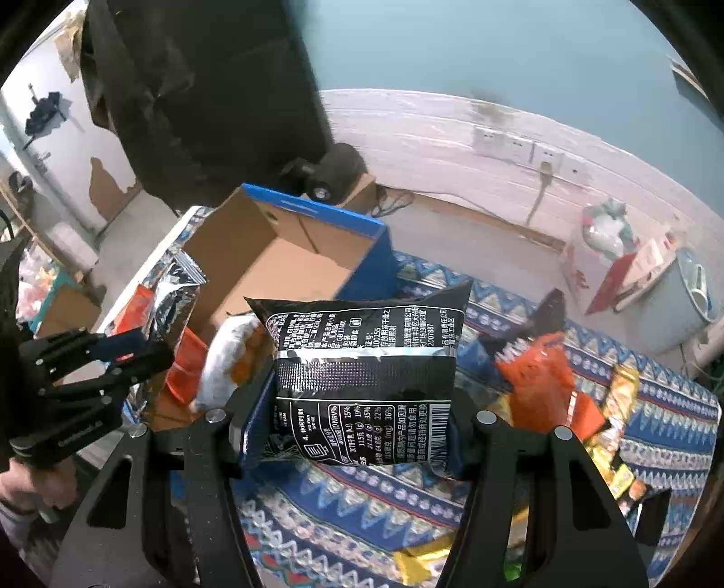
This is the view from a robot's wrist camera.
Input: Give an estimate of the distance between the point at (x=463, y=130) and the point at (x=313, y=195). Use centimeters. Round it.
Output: Roughly 50 cm in a straight line.
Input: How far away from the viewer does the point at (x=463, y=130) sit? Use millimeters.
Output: Depth: 626 mm.
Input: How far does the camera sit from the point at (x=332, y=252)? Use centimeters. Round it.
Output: Approximately 35 cm.
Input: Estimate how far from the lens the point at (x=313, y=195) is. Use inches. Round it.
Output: About 33 in.
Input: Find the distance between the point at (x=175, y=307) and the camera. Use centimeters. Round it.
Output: 16 cm.
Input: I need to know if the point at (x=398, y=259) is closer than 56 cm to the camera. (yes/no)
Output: yes
